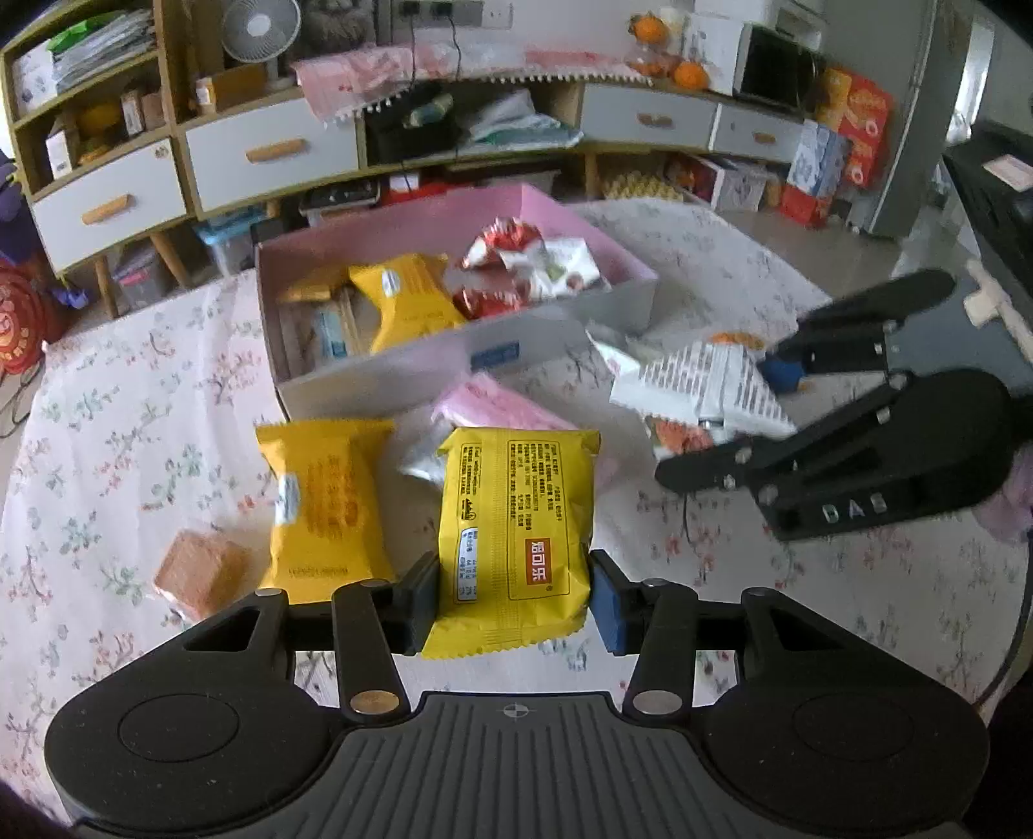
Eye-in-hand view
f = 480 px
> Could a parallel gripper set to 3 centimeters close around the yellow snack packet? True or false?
False.
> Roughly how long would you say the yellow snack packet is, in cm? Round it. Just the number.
7
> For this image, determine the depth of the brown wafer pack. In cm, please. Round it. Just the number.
18
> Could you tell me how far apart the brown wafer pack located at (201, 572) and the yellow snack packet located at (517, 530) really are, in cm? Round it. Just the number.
16
